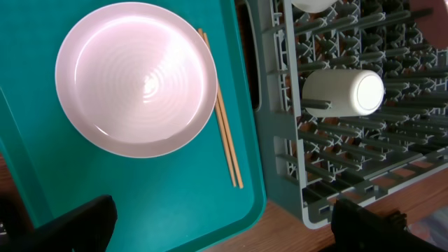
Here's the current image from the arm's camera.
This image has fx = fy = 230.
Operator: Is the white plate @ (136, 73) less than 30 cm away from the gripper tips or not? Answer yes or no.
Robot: Yes.
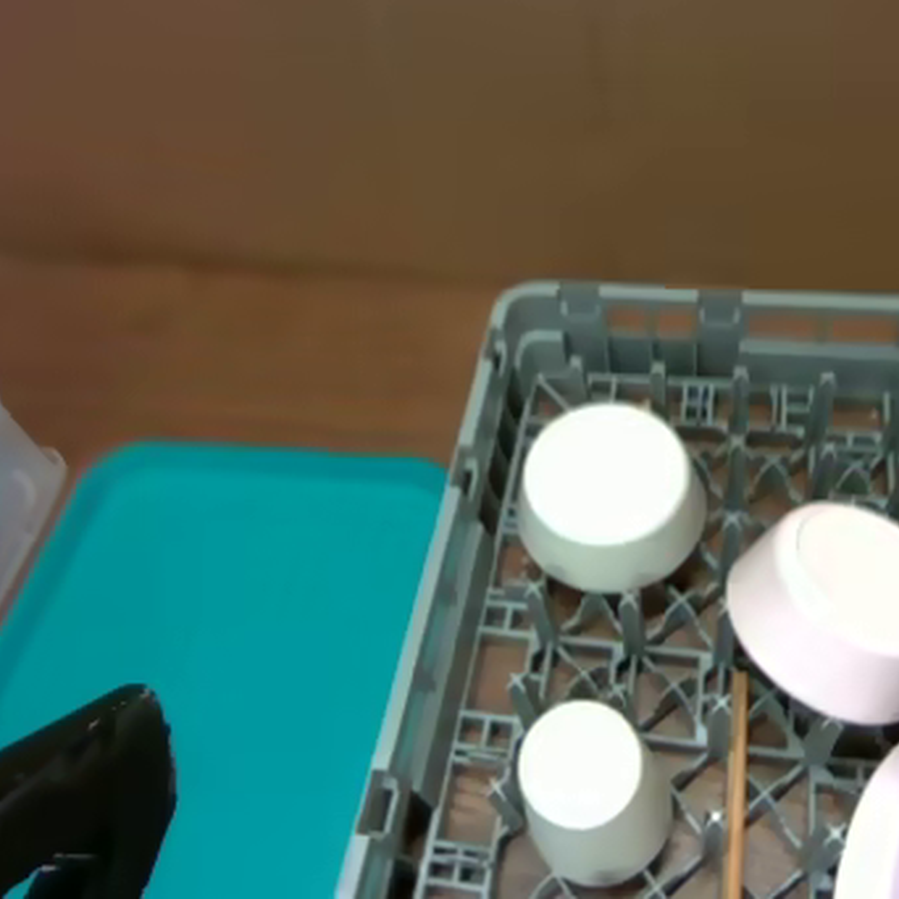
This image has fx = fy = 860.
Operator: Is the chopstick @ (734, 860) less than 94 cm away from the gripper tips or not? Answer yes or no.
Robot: Yes.
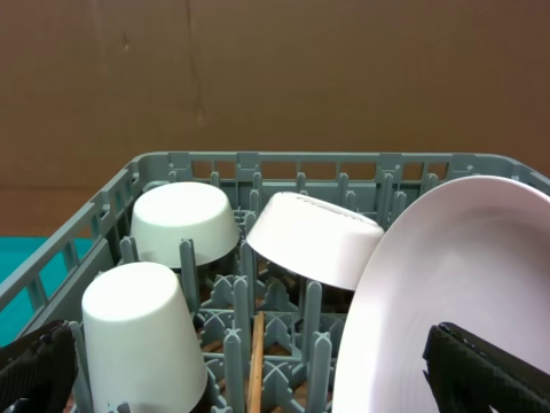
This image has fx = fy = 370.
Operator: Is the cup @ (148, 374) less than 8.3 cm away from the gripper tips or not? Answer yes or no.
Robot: No.
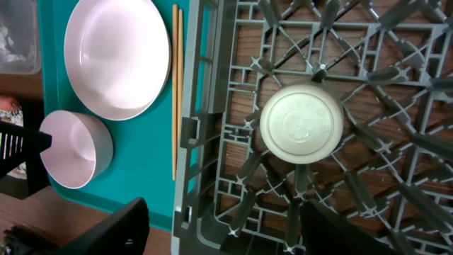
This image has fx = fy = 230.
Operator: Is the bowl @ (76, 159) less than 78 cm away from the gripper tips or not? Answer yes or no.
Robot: Yes.
